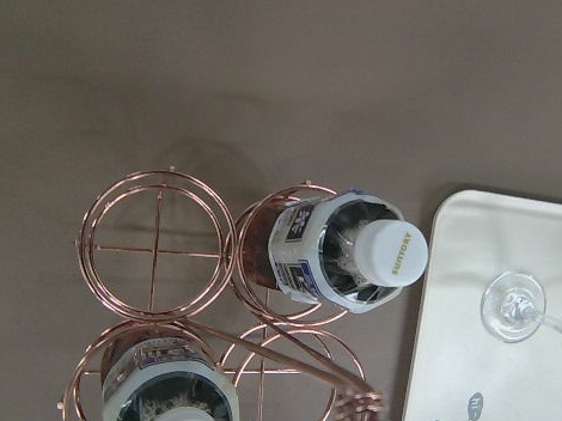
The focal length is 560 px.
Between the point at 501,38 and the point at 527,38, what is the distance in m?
0.03

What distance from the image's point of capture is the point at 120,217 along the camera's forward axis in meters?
0.45

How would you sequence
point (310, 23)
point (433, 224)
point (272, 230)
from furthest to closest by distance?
point (433, 224)
point (310, 23)
point (272, 230)

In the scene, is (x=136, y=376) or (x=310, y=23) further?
(x=310, y=23)

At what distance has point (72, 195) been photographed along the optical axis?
1.445ft

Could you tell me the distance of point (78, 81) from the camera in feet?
1.43

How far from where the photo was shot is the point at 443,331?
1.674 feet

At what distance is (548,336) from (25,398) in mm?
471

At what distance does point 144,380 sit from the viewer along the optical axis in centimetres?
28.6

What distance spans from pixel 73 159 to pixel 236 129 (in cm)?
12.7

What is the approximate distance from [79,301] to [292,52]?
264 millimetres

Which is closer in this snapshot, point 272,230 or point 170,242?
point 272,230

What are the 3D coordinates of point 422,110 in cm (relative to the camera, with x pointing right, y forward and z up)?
(12.7, 49.0, 8.9)

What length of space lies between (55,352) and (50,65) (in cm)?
22.0

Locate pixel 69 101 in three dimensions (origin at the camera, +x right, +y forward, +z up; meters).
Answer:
(-0.159, 0.435, 0.083)

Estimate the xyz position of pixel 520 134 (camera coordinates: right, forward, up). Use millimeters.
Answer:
(226, 511, 72)

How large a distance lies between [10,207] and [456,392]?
41.7cm

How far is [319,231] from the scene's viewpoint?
28.9cm

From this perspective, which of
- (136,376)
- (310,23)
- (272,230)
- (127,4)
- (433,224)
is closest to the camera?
(136,376)

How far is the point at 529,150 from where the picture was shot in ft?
1.69

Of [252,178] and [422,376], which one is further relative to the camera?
[422,376]

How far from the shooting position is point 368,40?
0.47 m

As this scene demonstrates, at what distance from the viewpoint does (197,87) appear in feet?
1.48
